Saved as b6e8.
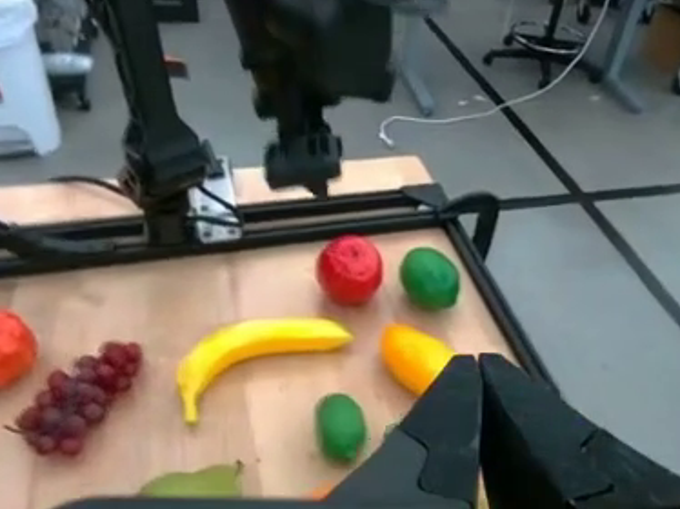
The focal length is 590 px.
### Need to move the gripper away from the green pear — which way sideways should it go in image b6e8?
Right.

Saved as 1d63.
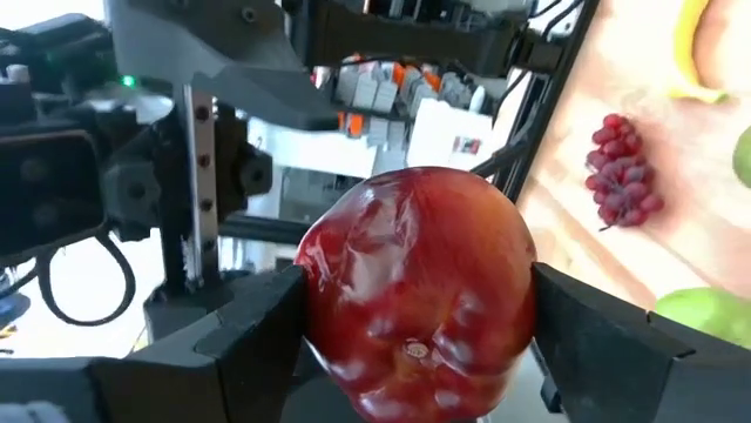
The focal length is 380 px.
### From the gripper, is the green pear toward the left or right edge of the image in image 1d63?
Right.

